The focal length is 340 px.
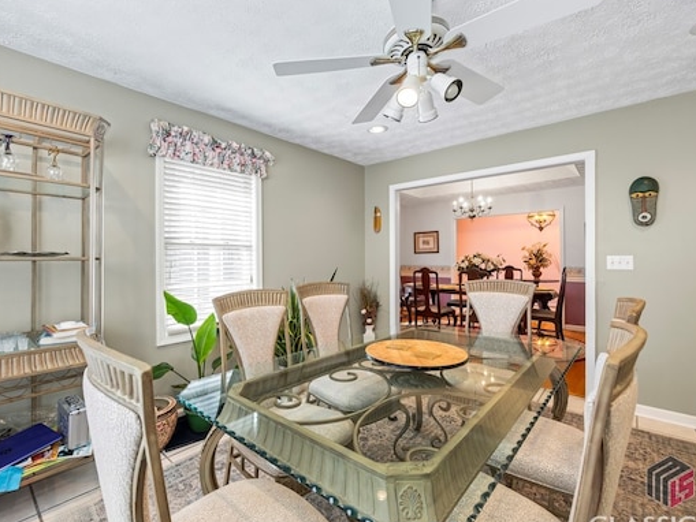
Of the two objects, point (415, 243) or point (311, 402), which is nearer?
point (311, 402)

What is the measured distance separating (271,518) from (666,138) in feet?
12.1

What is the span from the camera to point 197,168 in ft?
9.20

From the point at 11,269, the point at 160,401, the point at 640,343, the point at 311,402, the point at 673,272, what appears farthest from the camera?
the point at 673,272

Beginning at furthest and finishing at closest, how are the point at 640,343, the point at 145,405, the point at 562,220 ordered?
the point at 562,220, the point at 640,343, the point at 145,405

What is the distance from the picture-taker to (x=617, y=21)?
1.87 metres

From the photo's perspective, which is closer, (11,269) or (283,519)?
(283,519)

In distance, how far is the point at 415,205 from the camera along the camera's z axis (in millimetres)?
8239

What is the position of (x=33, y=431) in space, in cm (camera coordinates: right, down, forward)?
(-174, 94, 179)

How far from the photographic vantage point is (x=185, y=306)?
2368 millimetres

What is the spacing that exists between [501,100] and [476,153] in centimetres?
98

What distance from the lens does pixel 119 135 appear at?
2.31 metres

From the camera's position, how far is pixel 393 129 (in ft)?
10.9

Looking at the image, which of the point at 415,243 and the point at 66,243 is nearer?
the point at 66,243

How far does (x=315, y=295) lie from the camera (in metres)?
2.47

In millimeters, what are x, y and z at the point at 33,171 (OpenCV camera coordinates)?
(-1904, -542, 1905)

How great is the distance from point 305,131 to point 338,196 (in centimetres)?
109

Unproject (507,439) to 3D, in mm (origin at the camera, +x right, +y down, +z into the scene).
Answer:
(515, 581, 1192)

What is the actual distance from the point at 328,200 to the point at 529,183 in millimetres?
4098

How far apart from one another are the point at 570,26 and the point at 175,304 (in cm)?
290

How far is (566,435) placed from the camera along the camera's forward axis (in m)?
1.57

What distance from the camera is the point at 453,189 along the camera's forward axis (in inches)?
260

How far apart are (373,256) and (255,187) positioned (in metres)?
1.95
